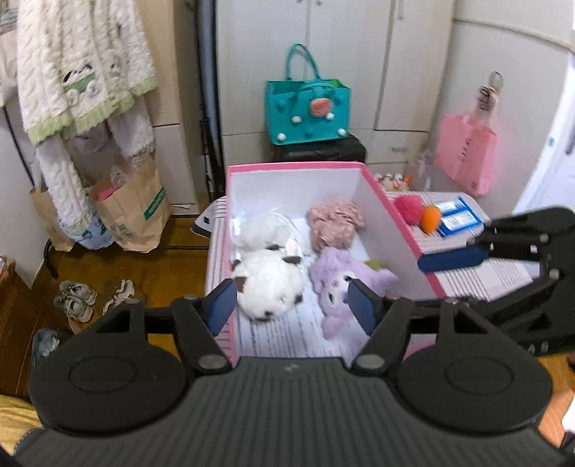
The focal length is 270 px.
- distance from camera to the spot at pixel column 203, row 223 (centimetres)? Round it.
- 55 centimetres.
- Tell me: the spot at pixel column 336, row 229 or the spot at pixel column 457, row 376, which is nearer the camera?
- The spot at pixel column 457, row 376.
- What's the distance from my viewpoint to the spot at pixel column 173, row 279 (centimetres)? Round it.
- 113 centimetres.
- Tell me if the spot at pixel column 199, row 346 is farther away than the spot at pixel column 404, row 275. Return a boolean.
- False
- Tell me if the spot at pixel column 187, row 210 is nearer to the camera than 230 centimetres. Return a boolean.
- True
